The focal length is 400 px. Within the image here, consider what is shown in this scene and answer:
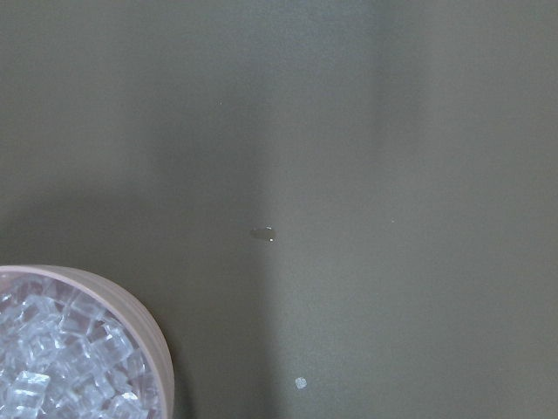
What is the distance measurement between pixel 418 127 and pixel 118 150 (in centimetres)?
25.6

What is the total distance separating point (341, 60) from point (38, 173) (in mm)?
281

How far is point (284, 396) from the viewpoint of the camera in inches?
14.09

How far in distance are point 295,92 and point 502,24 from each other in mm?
175

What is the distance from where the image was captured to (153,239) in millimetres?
355

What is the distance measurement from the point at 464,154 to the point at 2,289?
0.39 metres

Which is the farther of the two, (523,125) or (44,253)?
(44,253)

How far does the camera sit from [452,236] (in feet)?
1.11

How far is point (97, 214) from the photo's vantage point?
0.36 meters

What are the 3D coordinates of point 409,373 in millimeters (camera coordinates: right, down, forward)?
(112, 143, 349)

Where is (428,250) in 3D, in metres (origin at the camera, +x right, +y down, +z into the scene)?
(0.125, 0.035, 0.341)

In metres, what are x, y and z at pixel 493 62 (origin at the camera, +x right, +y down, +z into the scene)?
(0.174, -0.118, 0.326)

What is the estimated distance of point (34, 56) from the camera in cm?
35.0

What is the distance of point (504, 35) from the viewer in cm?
32.4

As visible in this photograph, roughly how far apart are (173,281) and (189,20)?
0.736ft

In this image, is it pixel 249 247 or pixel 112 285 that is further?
pixel 249 247

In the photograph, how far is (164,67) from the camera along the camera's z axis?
13.53 inches

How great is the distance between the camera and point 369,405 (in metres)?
0.35

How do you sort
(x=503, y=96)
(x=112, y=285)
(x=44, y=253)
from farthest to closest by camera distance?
(x=44, y=253) → (x=503, y=96) → (x=112, y=285)

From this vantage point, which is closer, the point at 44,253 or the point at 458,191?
the point at 458,191

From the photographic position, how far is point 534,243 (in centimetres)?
33.5

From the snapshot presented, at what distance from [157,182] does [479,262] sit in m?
0.28

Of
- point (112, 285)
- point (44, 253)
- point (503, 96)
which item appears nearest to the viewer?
point (112, 285)
